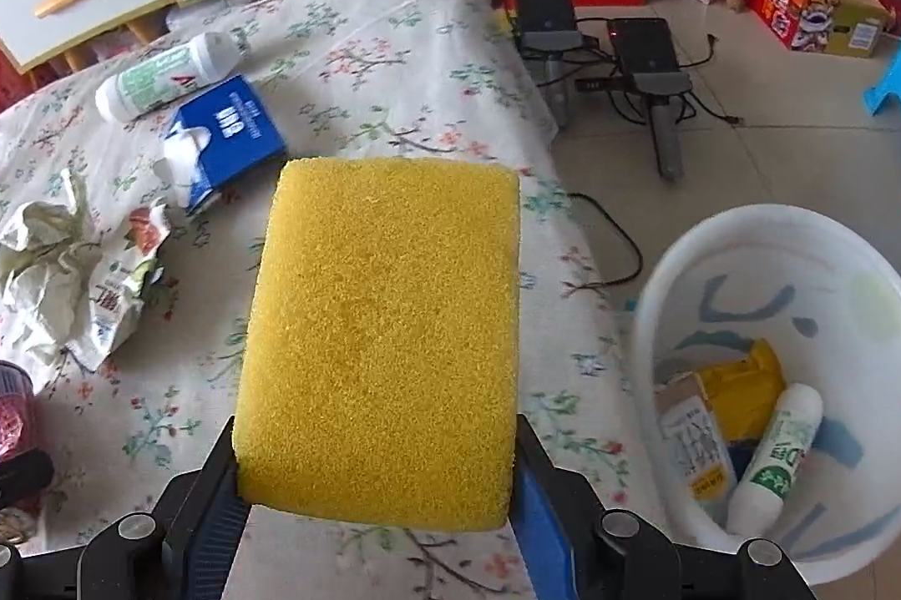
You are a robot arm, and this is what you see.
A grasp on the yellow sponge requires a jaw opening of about 5.7cm.
